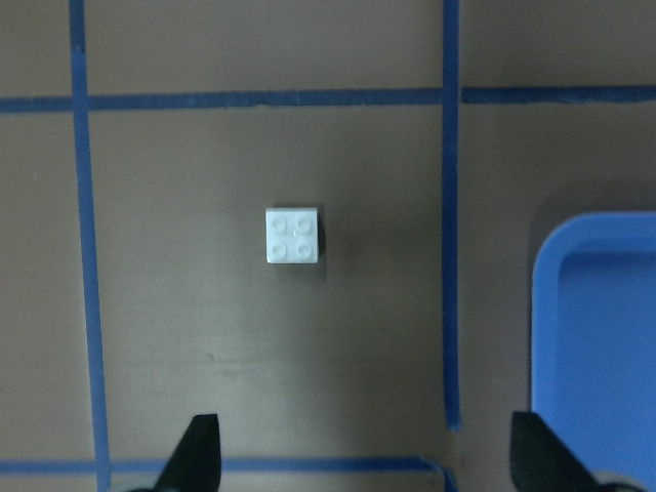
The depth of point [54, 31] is 30.6 cm.
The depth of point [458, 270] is 31.2 cm.
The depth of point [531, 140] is 30.2 cm.
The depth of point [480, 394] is 31.9 cm.
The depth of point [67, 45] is 30.6 cm.
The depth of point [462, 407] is 32.1 cm.
